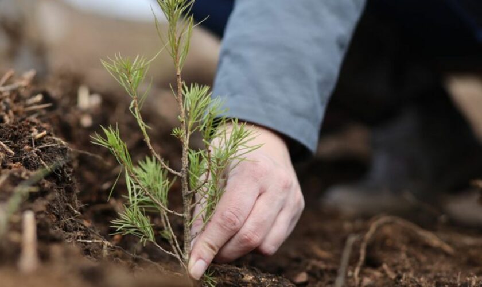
From where the picture was taken, the side branch near <153, 197> is about 58.4 centimetres away.
The real-world distance between the thin stem near <185, 160> and the side branch near <153, 197> is approximately 4.2 centimetres.
